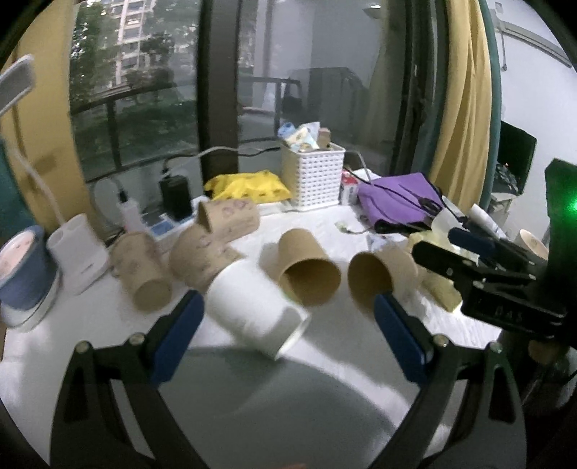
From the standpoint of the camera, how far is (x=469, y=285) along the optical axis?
0.090 meters

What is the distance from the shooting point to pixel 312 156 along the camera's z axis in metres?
0.361

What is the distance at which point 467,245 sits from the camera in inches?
6.64

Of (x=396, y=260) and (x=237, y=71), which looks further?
(x=237, y=71)

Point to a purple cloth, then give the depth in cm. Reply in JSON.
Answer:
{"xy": [396, 198], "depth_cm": 40.0}

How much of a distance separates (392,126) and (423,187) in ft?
2.000

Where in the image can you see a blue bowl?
(21, 274)

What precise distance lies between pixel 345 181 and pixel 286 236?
21.8 cm

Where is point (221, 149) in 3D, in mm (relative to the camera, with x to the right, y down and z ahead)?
(-134, -174, 421)

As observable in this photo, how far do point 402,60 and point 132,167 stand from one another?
1.102 m

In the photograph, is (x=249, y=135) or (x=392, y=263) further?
(x=249, y=135)

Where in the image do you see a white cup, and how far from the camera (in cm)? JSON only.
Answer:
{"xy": [251, 310], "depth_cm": 17.6}

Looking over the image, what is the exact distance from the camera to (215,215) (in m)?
0.290

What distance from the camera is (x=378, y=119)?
78.6 cm

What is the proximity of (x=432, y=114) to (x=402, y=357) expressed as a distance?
1.115m

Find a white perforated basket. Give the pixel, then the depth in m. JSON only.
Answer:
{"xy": [314, 176], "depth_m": 0.384}

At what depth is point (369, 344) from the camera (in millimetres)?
202

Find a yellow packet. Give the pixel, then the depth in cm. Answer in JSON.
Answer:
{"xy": [248, 185], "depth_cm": 36.3}

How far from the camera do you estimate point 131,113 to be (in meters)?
0.317

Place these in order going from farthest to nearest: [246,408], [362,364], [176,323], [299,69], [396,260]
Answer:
1. [299,69]
2. [396,260]
3. [362,364]
4. [246,408]
5. [176,323]

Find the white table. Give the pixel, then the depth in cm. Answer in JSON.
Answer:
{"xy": [325, 361], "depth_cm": 18.9}

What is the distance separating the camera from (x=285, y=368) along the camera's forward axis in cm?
18.1

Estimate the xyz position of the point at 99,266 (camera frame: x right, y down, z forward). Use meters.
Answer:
(-0.294, 0.052, 0.253)
